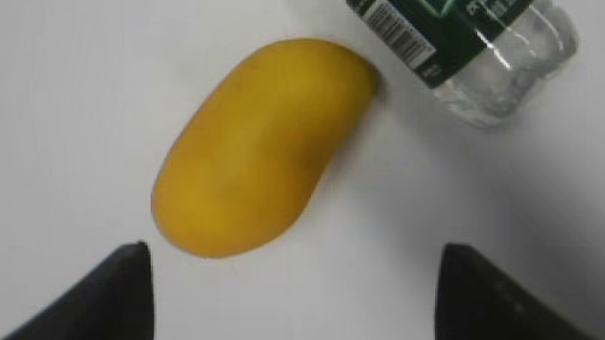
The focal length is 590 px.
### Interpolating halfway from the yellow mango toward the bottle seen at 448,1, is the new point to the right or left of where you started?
right

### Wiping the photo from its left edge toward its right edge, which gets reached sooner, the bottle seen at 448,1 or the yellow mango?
the yellow mango

